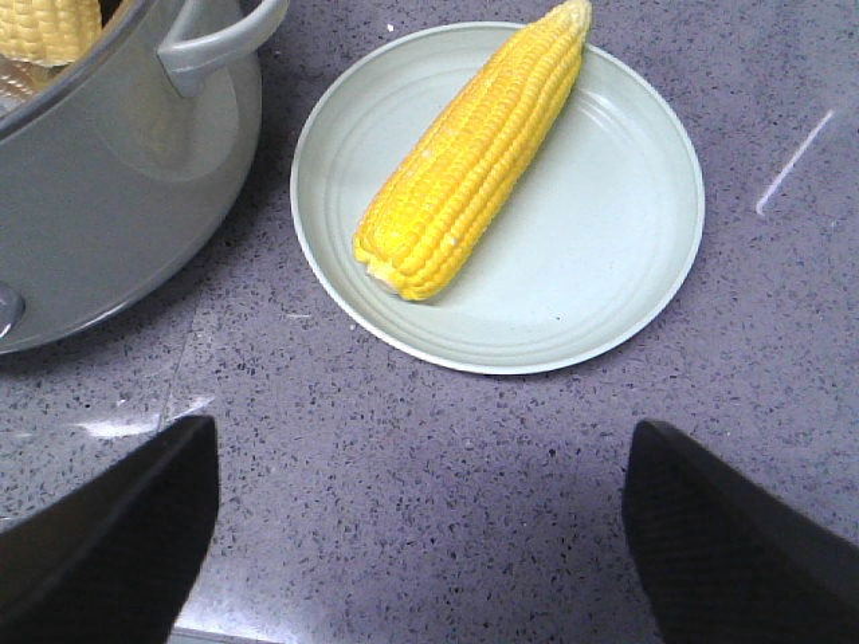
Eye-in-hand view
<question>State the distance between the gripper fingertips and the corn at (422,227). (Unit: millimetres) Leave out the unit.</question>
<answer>177</answer>
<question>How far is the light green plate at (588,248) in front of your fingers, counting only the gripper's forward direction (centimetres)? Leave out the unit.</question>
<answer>21.2</answer>
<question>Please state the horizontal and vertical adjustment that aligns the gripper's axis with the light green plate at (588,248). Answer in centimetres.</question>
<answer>right: 7.9 / down: 2.2</answer>
